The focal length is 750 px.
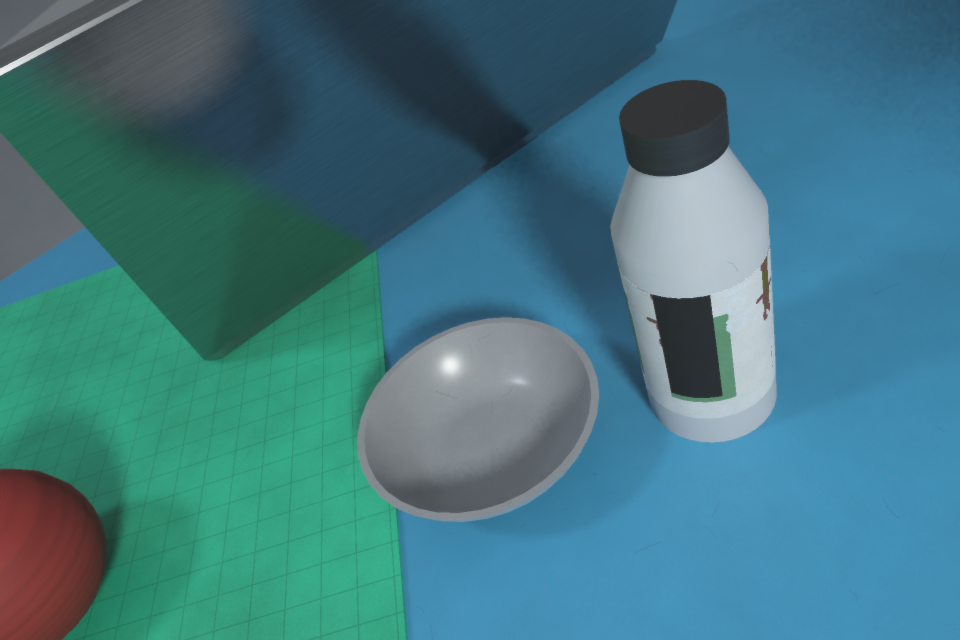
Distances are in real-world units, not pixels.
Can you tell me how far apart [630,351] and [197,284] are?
0.647ft

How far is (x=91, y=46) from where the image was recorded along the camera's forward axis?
0.214 metres

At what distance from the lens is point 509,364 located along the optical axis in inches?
12.93

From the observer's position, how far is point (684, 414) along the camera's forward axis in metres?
0.278

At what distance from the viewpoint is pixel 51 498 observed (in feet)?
0.951

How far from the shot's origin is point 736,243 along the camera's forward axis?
0.729 feet

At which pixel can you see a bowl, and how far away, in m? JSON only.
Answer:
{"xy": [478, 419], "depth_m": 0.321}

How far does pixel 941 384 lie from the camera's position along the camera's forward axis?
0.896 ft

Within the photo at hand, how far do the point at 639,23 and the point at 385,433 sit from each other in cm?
30.0

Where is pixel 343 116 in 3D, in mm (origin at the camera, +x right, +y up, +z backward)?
(-58, 87, -321)

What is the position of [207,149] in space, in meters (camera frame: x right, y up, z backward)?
(-0.101, 0.063, -0.279)

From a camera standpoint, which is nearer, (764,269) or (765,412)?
(764,269)

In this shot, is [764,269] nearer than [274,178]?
Yes

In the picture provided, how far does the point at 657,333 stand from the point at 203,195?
18.3 cm

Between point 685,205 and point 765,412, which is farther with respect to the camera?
point 765,412

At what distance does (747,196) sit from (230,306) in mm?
257

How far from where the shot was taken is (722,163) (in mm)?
217

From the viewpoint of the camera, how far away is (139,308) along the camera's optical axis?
1.541 feet
